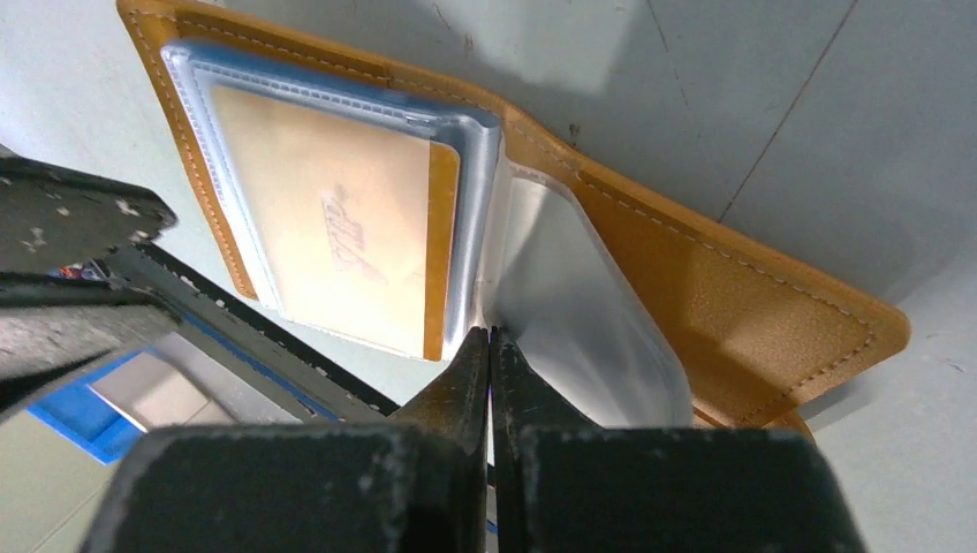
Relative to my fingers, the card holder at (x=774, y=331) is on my right.
